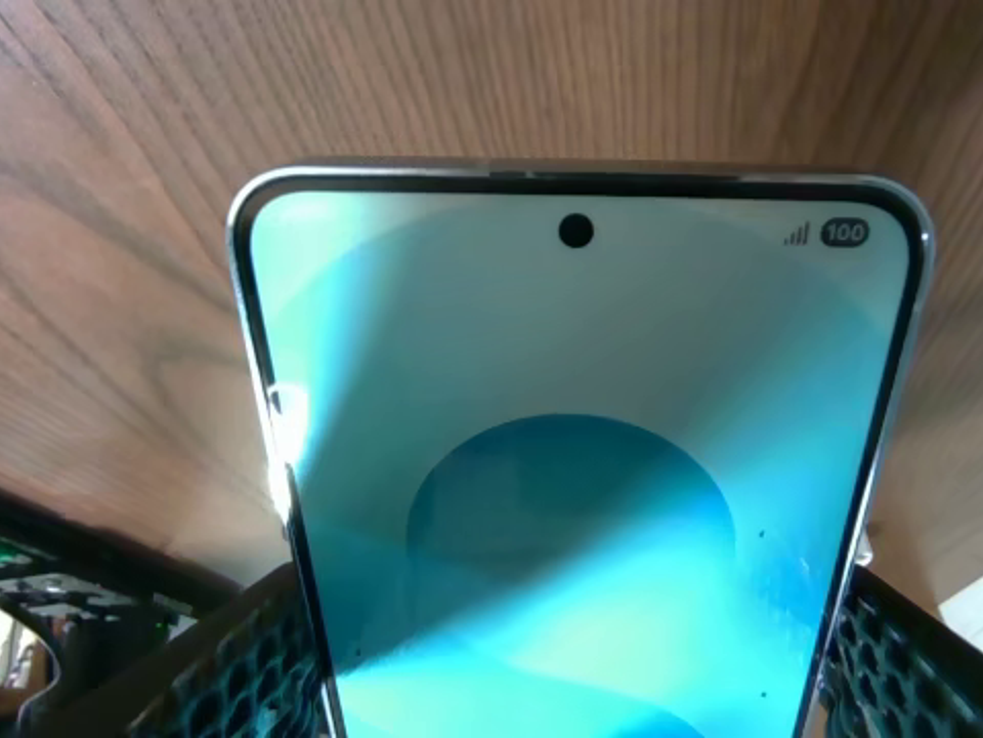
To point the jaws dead-on at the phone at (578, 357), how much should they move horizontally and vertically in the end effector's frame? Answer: Right: 0.3 centimeters and up: 4.2 centimeters.
